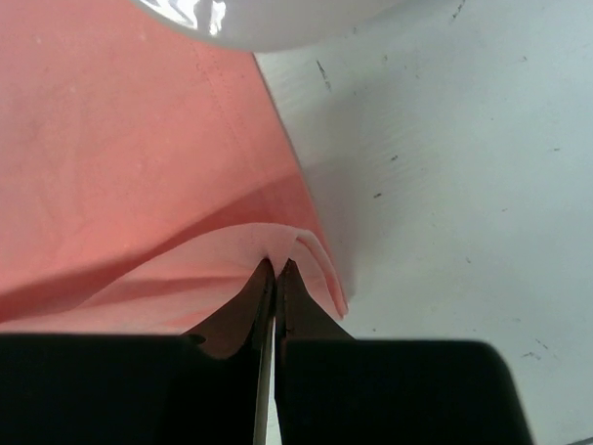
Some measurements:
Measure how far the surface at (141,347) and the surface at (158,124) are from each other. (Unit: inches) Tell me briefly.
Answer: About 6.8 inches.
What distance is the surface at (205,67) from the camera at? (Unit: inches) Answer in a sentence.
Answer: That's 6.9 inches.
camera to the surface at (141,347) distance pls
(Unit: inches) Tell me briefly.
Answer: Roughly 1.3 inches.
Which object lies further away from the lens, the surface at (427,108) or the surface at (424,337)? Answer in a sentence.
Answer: The more distant is the surface at (424,337).
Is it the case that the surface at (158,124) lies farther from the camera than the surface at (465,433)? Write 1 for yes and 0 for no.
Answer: 1
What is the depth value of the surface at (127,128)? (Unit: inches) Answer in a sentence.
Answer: It's about 7.4 inches away.
